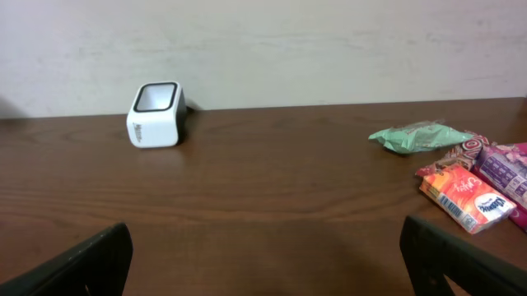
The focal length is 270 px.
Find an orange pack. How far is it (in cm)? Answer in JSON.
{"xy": [474, 204], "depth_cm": 28.9}
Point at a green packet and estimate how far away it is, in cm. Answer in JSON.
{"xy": [423, 136], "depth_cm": 40.2}
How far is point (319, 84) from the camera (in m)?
0.585
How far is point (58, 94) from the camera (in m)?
0.621
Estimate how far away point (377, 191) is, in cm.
35.4
